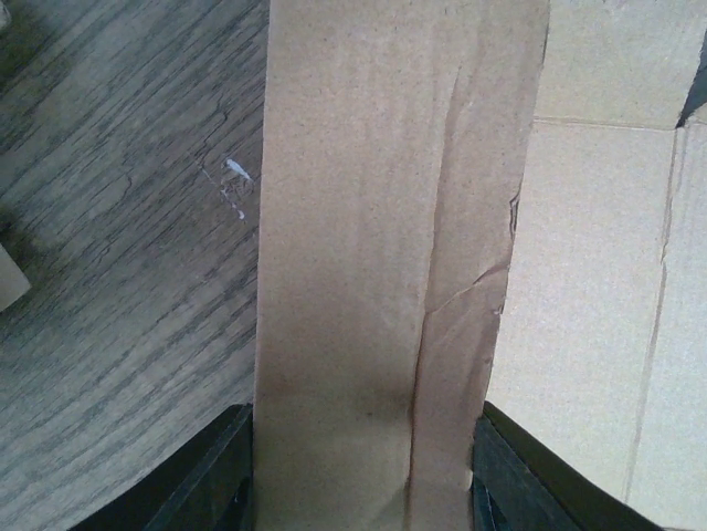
> When you look at this photo, can you tell me which of the two, the spot at (x=314, y=261) or the spot at (x=113, y=326), is positioned farther away from the camera that took it? Reply in plain English.
Seen from the camera, of the spot at (x=314, y=261) and the spot at (x=113, y=326) the further one is the spot at (x=113, y=326).
> Is it the spot at (x=519, y=395) or the spot at (x=383, y=499) that's farther from the camera? Reply in plain English.
Of the spot at (x=519, y=395) and the spot at (x=383, y=499), the camera is farther from the spot at (x=519, y=395).
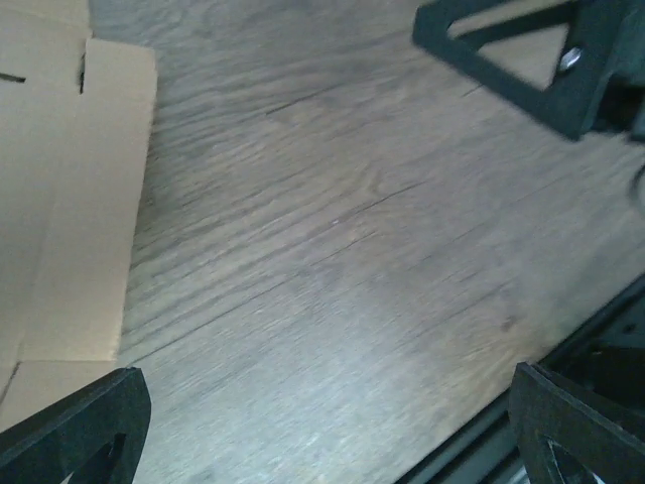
> Is it the spot at (x=62, y=174) or the spot at (x=444, y=343) that's farther from the camera? Reply in plain English.
Of the spot at (x=62, y=174) and the spot at (x=444, y=343), the camera is farther from the spot at (x=444, y=343).
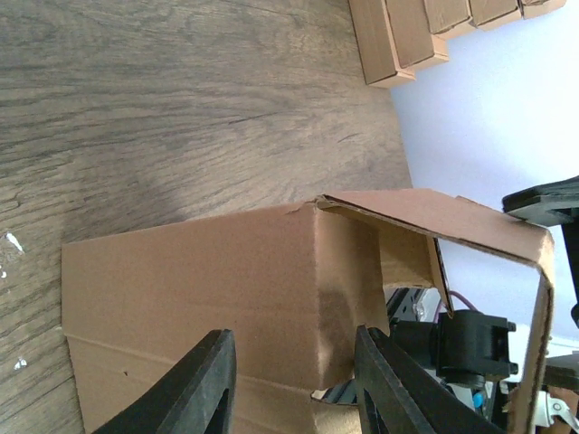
> Is it the spot at (x=407, y=121) or the spot at (x=284, y=337) that's farther from the camera? Reply in plain English.
Of the spot at (x=407, y=121) and the spot at (x=284, y=337), the camera is farther from the spot at (x=407, y=121).
